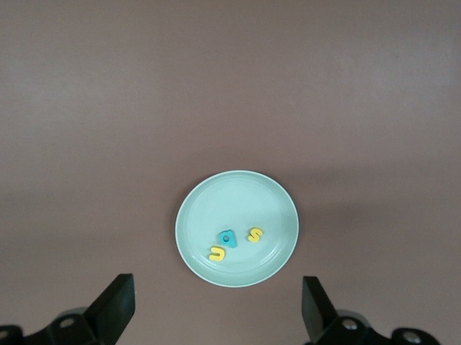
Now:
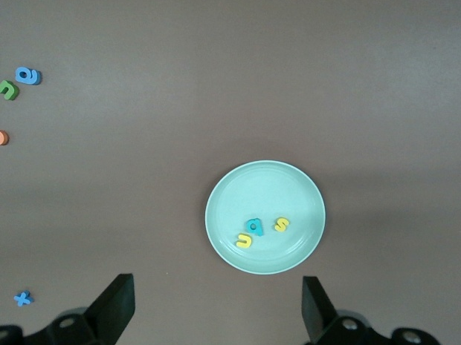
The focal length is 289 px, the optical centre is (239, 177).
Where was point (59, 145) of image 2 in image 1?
[7, 159]
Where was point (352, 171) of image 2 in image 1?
[323, 178]
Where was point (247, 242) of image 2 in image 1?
[220, 255]
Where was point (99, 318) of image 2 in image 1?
on the gripper
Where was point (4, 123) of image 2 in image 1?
out of view
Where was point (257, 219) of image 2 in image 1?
[230, 230]
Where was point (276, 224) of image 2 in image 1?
[249, 235]
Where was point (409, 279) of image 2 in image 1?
[380, 281]
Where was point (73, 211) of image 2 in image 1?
[26, 232]
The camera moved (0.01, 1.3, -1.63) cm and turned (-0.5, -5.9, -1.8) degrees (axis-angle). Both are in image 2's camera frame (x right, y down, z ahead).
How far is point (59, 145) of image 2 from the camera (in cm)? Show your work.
Same point in image 1: (7, 159)
Lens distortion: small
With the camera's turn undone = (7, 159) rotated by (0.5, 5.9, 1.8) degrees = (53, 152)
Disparity in y = 152 - 145 = 7 px, too small to triangulate
Depth ~ 47.8 cm
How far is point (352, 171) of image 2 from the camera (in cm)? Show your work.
Same point in image 1: (323, 178)
Lens distortion: small
With the camera's turn undone = (323, 178) rotated by (0.5, 5.9, 1.8) degrees = (356, 179)
Disparity in y = 179 - 171 = 8 px, too small to triangulate
Depth ~ 48.4 cm
